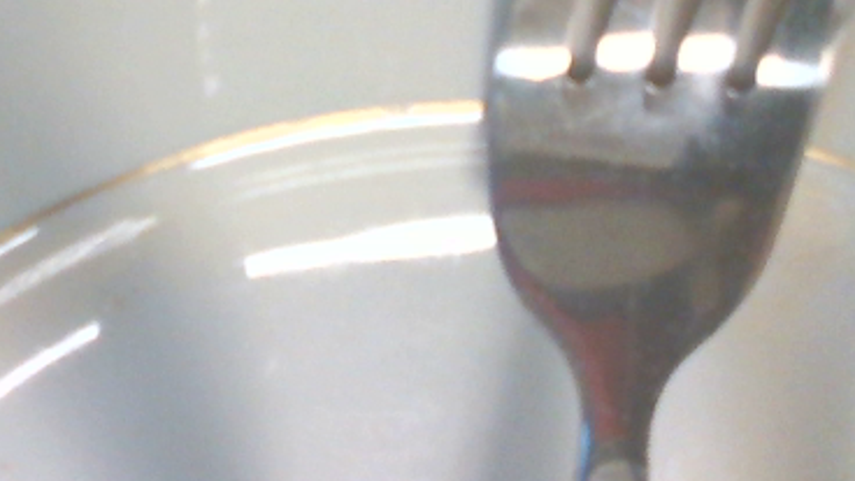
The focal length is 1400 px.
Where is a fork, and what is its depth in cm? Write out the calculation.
Location: (665, 56)
Opposite edges: (488, 74), (793, 180)
Span in the image = sqrt((793 - 488)**2 + (180 - 74)**2) = 323 px
Actual span ~ 2.8 cm
Depth = focal length * actual span / span in the image = 1400 * 2.8 / 323 = 12.1 cm
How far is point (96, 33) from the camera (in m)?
0.116
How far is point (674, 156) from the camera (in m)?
0.121
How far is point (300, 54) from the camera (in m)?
0.121
